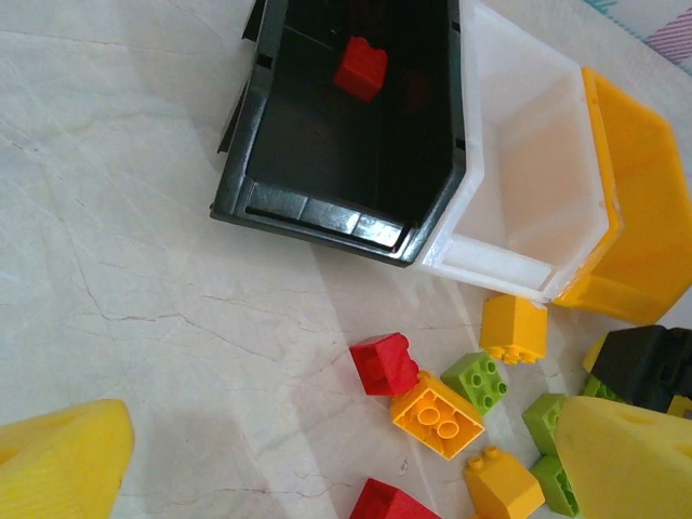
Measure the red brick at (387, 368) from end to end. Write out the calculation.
Actual size ~ 3.4 cm
Edge pixels: (376, 339), (398, 396)
Apparent size = sqrt((398 - 376)**2 + (396 - 339)**2) = 61 px
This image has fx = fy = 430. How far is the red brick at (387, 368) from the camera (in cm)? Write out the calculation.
Distance from the camera = focal length * actual size / apparent size = 430 * 3.4 / 61 = 24.0 cm
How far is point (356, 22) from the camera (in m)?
0.292
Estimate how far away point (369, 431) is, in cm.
25.7
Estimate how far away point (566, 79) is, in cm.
32.2
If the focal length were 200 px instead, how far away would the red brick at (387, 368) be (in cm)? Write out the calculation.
Distance from the camera = focal length * actual size / apparent size = 200 * 3.4 / 61 = 11.1 cm
